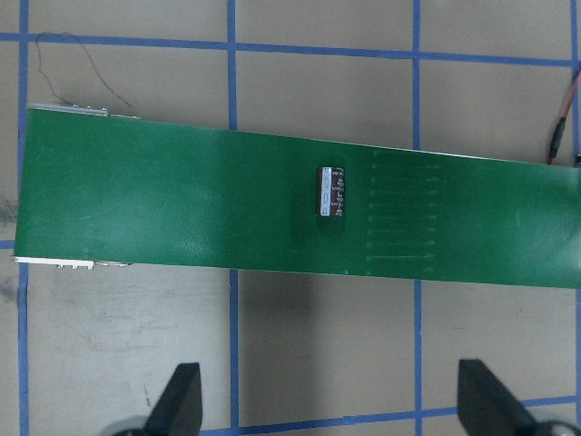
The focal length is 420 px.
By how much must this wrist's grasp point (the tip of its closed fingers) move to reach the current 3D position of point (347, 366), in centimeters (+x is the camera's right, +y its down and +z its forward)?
(5.7, 13.5, 38.5)

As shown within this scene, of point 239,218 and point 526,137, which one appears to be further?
point 526,137

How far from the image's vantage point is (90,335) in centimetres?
49.8

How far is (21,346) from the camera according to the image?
48.6cm

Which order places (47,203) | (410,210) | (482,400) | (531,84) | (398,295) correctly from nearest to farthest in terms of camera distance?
(482,400) < (47,203) < (410,210) < (398,295) < (531,84)

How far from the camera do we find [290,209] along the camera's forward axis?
46.4 cm

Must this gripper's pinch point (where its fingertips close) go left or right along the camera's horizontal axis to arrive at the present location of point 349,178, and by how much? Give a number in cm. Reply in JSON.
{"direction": "right", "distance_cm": 5.0}

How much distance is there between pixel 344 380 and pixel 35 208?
0.41m

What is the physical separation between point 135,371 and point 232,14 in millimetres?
458

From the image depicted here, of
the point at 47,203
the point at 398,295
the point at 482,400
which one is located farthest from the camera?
the point at 398,295

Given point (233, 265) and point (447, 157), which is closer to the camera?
point (233, 265)

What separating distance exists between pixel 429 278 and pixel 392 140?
0.622 ft

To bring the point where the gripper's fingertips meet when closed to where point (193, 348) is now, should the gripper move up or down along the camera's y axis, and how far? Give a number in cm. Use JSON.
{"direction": "down", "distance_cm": 10.3}

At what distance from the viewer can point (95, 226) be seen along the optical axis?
43.2 cm

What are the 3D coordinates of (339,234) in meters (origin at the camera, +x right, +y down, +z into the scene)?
(0.050, 0.020, 0.473)

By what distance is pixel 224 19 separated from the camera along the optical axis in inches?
20.81

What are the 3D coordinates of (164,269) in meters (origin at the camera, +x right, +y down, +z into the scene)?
(-0.158, 0.063, 0.512)

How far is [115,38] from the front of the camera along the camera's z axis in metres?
0.51

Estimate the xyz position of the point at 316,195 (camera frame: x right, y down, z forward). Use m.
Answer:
(0.024, -0.024, 0.469)

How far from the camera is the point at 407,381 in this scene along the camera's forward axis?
558 mm

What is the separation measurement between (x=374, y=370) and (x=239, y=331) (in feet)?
0.61

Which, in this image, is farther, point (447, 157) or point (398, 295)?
point (398, 295)

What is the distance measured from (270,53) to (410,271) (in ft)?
1.06

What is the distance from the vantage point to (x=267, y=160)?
46.2cm

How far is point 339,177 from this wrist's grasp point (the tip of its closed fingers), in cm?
31.9

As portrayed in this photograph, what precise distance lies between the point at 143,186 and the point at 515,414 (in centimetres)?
40.3

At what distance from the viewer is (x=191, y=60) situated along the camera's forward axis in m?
0.52
